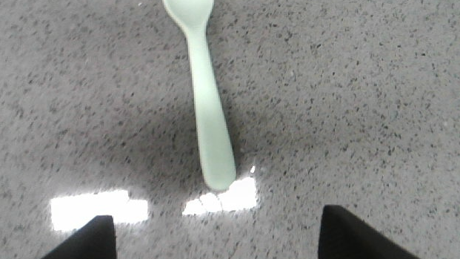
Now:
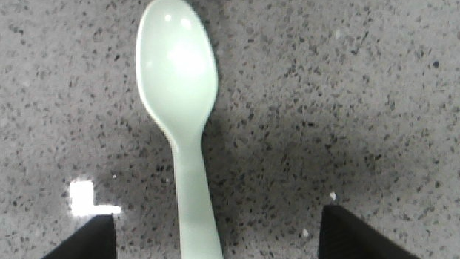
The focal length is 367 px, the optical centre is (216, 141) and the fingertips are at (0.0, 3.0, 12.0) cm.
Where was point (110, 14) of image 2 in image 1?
out of view
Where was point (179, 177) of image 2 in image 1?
[193, 57]
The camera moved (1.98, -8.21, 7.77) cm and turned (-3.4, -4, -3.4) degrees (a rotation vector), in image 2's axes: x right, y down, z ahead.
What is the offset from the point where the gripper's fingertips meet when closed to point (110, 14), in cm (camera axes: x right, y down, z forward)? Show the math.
In image 1: out of view, so can't triangulate
Depth by eye: about 15.3 cm
Right of the camera = (x - centre x) * depth / focal length = (110 - 216) * 15.3 / 367 = -4.4 cm
Down from the camera = (y - centre y) * depth / focal length = (14 - 141) * 15.3 / 367 = -5.3 cm
Offset = (right, down, depth) - fingertips = (-4.4, -5.3, 15.3) - (0.0, 3.0, 12.0) = (-4.4, -8.3, 3.3) cm
Between the fingers? no
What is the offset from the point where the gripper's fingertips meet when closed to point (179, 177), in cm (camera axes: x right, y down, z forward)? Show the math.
In image 1: (193, 57)
Lens distortion: small
Without the rotation = (193, 57) rotated by (3.4, 4, 3.4) degrees = (224, 33)
Parallax in y = 33 - 177 = -144 px
Pixels from centre = 33 - 141 = -108 px
Depth = (focal length * move down - pixels from centre * move ahead) / parallax = (367 * (-8.21) - (-108) * 7.77) / (-144) = (-3013.07 - (-839.16)) / (-144) = -2173.91 / (-144) = 15.1 cm
Right of the camera = (x - centre x) * depth / focal length = (179 - 216) * 15.1 / 367 = -1.5 cm
Down from the camera = (y - centre y) * depth / focal length = (177 - 141) * 15.1 / 367 = 1.5 cm
Offset = (right, down, depth) - fingertips = (-1.5, 1.5, 15.1) - (0.0, 3.0, 12.0) = (-1.5, -1.5, 3.1) cm
Between the fingers? no
